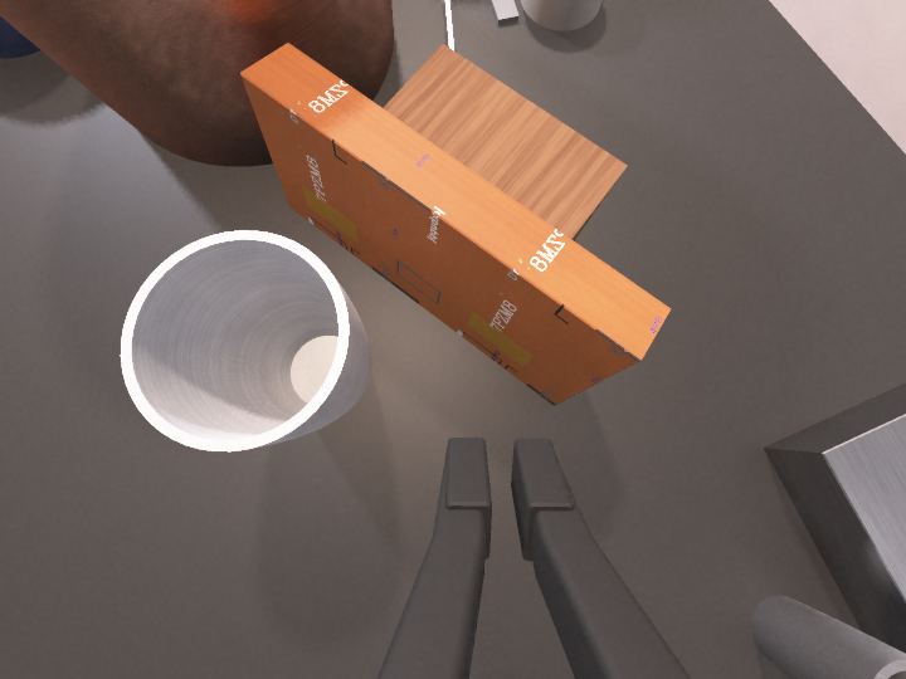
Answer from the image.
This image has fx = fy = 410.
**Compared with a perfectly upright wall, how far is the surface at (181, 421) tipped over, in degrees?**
1

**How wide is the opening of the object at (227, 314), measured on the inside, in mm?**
57

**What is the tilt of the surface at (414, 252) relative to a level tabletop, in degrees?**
78

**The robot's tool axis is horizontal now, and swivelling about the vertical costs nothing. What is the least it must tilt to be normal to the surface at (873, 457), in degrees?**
90

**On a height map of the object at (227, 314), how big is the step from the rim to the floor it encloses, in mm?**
87

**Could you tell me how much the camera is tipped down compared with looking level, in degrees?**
79

